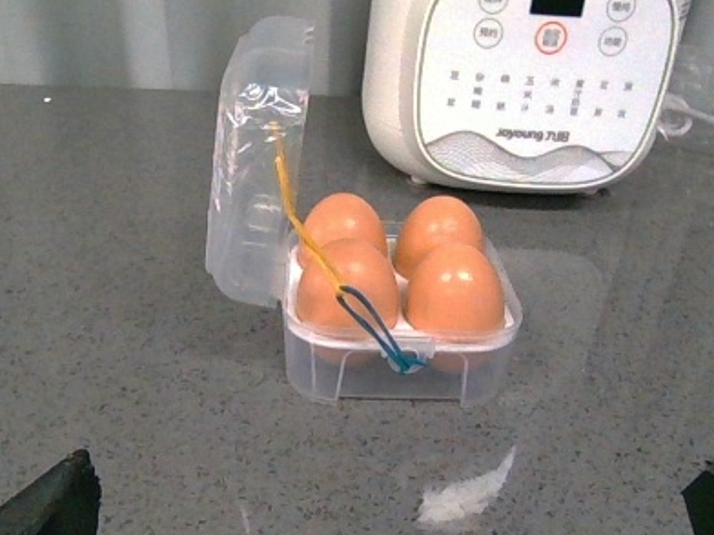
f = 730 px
i need the depth for the point at (397, 484)
Give it in millimeters. 265
How far is the point at (255, 317) from where the picture was taken? Give it in millimeters. 359
I want to know how far the point at (365, 343) is from the camera. Give it in millimeters. 289
By what amount is the point at (376, 393) deeper than the point at (252, 88)? Give it in millimeters. 59
i need the depth for the point at (516, 20)
Give it in millimeters. 438
What is the distance between the camera and the point at (252, 142)? Give it in millimeters. 250
Estimate the real-world distance between the point at (252, 88) and the point at (516, 20). Give it in millimeters. 245
need distance the point at (255, 317) to the point at (365, 343)
Give it in millimeters. 89
